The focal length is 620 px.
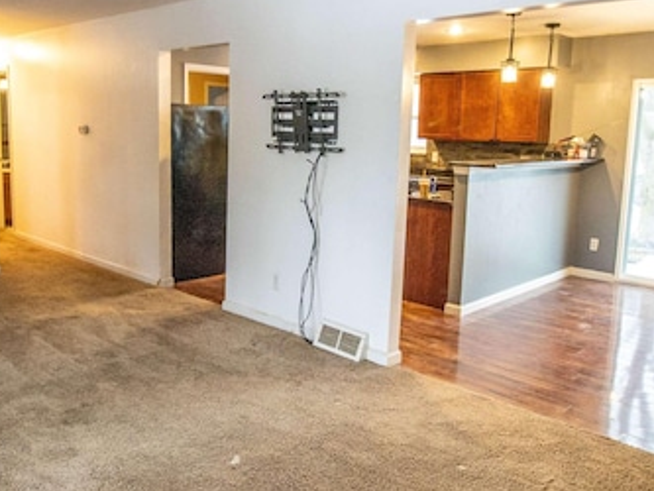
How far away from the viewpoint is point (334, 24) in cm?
401

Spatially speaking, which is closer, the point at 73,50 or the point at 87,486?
the point at 87,486

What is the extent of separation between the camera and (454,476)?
2805mm

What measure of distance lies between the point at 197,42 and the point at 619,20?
3.80m

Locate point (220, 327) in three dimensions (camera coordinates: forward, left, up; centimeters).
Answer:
(465, 81, -60)

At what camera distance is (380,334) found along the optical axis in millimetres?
4081

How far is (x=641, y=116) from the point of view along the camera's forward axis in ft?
21.4

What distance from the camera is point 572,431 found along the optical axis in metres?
3.29

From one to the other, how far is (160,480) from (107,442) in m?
0.43

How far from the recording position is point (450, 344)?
179 inches

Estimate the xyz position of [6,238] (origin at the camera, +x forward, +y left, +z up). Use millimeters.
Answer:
(7498, 4007, 88)

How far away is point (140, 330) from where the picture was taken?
4.45m

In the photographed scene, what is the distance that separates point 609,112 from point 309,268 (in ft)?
13.4

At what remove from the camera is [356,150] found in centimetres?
403

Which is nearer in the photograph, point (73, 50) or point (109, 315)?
point (109, 315)

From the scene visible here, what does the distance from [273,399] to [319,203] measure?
4.75ft

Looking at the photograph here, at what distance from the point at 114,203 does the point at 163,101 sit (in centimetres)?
127

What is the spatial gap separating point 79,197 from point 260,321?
9.50 ft

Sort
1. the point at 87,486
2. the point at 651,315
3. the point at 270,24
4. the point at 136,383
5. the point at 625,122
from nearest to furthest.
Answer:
the point at 87,486 < the point at 136,383 < the point at 270,24 < the point at 651,315 < the point at 625,122

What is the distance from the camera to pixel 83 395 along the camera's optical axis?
3371mm

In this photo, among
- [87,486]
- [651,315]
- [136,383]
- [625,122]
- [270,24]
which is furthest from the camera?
[625,122]

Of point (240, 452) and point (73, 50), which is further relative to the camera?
point (73, 50)

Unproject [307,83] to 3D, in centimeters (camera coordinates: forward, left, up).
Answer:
(424, 14, 112)
